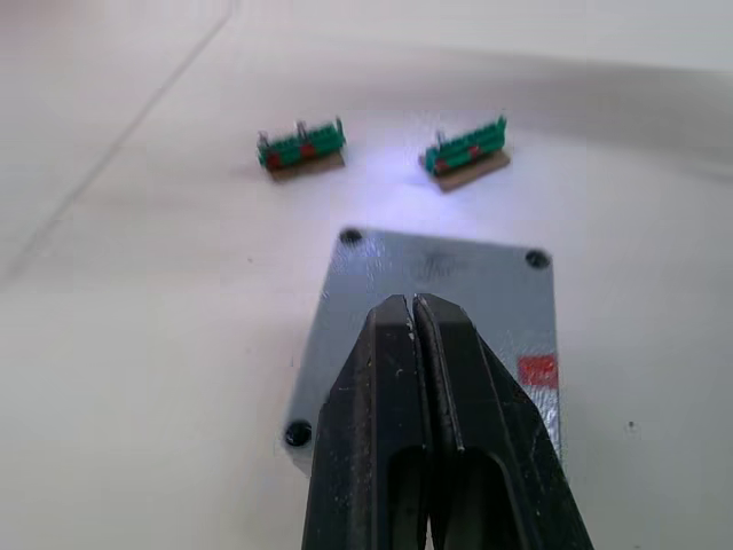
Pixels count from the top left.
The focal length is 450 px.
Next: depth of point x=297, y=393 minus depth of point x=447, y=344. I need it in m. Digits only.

0.051

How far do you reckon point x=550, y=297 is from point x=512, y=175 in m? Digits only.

0.129

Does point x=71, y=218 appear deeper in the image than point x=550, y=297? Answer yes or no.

Yes.

